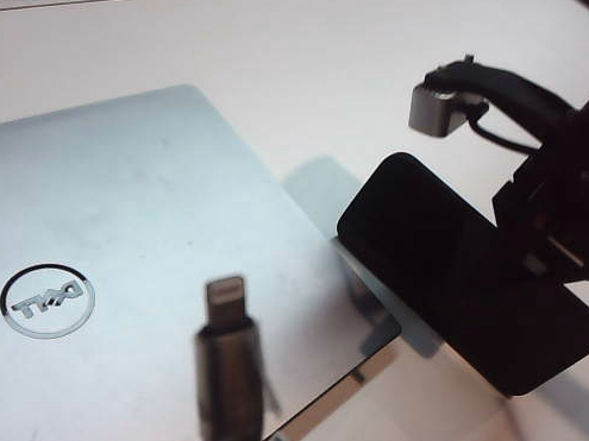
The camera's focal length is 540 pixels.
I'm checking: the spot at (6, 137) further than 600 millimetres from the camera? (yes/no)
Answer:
No.
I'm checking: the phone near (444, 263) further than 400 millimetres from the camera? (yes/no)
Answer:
No.
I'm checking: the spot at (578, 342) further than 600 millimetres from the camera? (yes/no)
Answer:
No.
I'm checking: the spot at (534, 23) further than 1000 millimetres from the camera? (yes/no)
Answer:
No.
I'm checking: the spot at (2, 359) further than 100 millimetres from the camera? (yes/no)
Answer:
Yes.
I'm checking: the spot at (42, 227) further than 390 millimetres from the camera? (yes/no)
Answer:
No.
